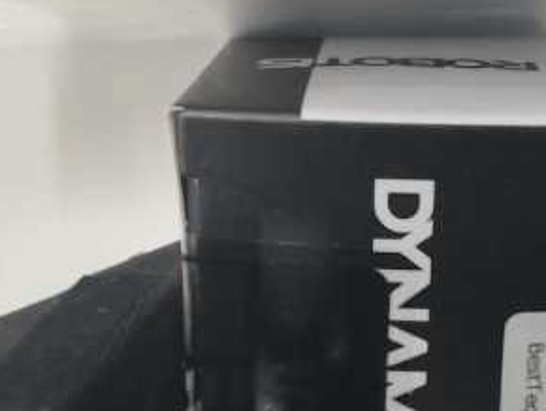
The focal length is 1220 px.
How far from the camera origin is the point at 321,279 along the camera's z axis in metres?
0.13

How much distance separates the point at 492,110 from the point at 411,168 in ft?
0.04

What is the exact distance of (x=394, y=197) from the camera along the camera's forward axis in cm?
12.3

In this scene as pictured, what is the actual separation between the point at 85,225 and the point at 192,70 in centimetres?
2.9

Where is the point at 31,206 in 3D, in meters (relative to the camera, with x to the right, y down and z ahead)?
(-0.036, 0.000, 0.185)

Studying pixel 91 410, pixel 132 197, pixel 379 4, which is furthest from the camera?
pixel 132 197

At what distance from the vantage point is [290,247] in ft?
0.41

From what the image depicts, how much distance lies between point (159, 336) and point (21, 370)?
0.03m

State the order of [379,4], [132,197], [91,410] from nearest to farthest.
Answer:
[91,410] → [379,4] → [132,197]

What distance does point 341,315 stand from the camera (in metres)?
0.13

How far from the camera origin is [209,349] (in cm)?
13.1

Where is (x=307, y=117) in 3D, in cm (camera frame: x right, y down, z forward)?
(0.3, -0.9, 12.2)

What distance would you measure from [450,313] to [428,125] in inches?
0.80

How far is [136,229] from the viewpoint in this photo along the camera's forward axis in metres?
0.19

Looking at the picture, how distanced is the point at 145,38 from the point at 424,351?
0.07 m

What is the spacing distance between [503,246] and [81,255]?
8.2cm

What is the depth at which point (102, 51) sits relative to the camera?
0.17 metres

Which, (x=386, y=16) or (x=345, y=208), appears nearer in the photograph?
(x=345, y=208)

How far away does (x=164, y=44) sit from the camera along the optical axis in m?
0.17

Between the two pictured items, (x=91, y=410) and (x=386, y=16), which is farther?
(x=386, y=16)

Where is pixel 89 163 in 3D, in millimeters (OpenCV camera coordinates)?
(-27, -6, 182)

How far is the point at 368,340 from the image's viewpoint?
0.422 ft
